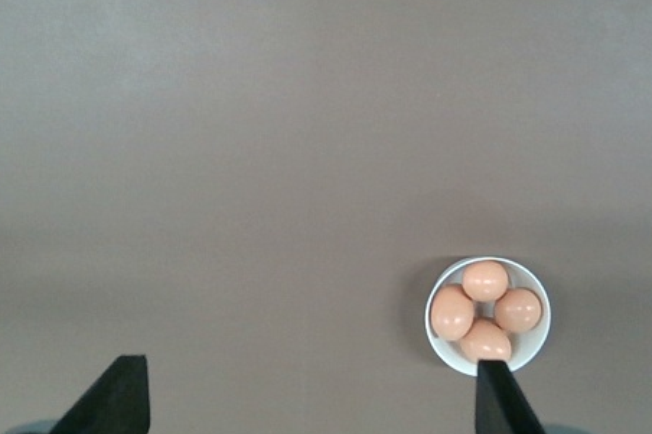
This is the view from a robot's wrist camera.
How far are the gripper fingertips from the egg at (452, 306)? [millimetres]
387
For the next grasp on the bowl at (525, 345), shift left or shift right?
right
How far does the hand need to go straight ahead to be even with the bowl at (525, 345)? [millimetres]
358
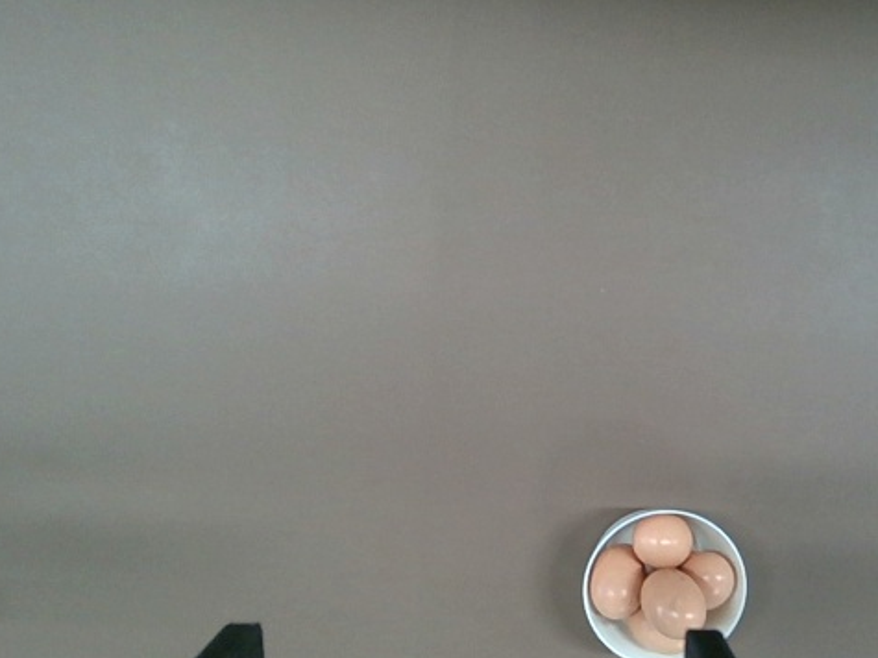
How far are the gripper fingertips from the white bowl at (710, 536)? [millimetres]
398
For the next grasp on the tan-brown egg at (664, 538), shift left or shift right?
right
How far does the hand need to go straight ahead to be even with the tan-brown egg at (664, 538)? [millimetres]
335
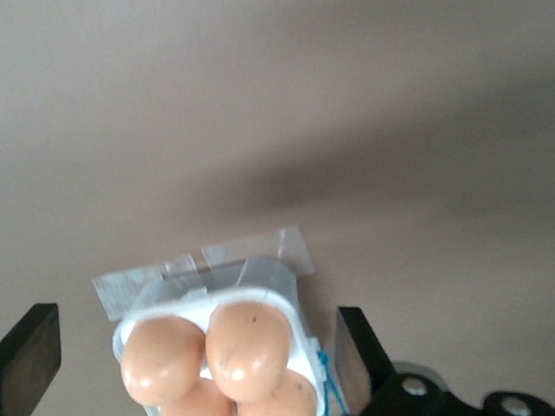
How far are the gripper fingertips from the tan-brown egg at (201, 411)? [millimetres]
112
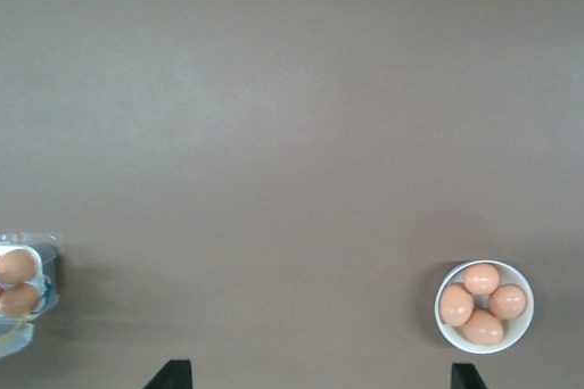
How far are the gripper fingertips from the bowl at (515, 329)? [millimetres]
444
